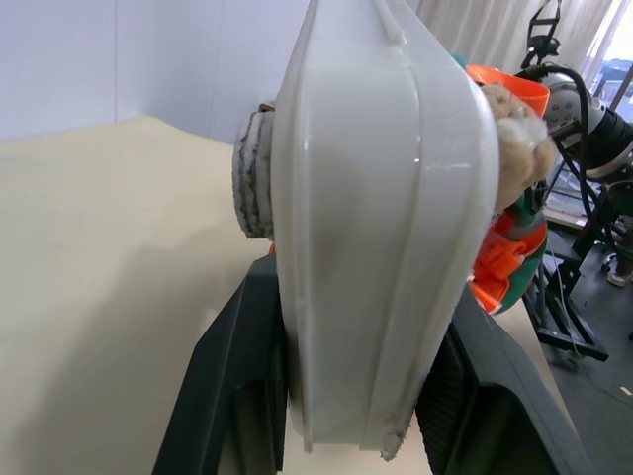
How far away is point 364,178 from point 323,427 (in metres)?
0.047

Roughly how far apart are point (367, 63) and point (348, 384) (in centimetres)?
5.1

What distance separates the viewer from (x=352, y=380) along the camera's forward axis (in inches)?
2.51

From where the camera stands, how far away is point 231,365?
57mm

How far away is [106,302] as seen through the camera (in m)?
0.306

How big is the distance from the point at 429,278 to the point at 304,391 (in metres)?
0.029

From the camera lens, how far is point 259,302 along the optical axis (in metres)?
0.066

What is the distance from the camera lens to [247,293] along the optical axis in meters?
0.068

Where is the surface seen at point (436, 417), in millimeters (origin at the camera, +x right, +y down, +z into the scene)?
(20, 29, 63)

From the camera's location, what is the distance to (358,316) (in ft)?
0.188

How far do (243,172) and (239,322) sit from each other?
2.4 centimetres

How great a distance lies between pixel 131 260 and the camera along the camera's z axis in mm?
359

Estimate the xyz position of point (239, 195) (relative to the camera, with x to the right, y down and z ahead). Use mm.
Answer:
(-12, -7, 62)

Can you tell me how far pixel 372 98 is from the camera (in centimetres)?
5.4

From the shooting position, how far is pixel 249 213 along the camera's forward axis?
2.47 inches

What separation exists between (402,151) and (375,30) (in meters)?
0.029

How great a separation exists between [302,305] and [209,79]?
0.866 meters

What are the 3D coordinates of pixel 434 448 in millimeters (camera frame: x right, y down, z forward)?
(20, 35, 64)
